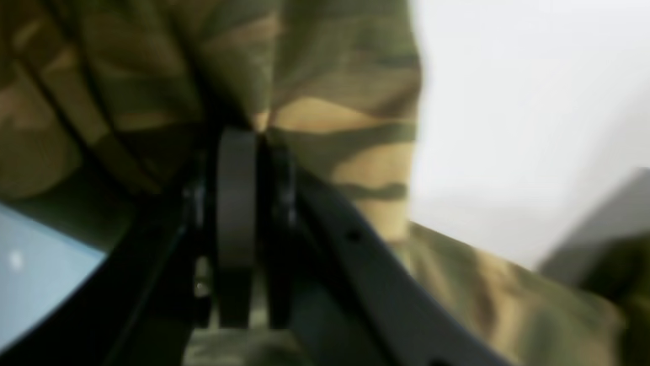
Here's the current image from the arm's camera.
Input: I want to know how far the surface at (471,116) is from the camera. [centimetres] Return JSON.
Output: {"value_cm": 18.9}
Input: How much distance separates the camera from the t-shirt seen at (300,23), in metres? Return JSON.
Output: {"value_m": 0.129}
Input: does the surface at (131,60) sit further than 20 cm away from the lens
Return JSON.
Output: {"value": false}
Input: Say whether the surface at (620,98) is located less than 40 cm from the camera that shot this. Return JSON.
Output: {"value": true}
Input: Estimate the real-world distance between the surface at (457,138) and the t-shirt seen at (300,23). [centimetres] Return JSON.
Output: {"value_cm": 8.6}
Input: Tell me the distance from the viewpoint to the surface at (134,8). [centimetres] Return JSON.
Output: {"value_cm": 11.5}
